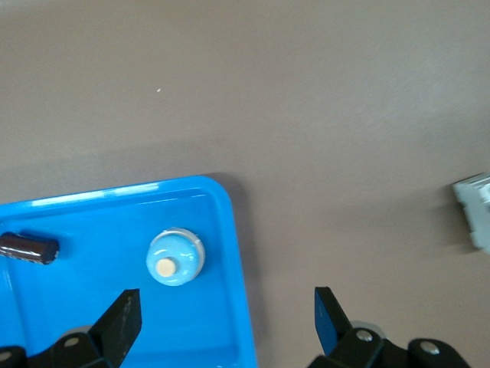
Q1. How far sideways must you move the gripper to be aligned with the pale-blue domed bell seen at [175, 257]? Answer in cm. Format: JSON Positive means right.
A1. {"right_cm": -6.4}

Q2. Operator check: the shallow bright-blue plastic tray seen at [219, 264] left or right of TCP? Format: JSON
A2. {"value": "left"}

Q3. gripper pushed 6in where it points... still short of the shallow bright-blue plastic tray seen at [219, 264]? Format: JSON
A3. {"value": true}

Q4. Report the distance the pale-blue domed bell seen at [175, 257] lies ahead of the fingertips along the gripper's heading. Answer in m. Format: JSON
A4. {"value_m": 0.150}

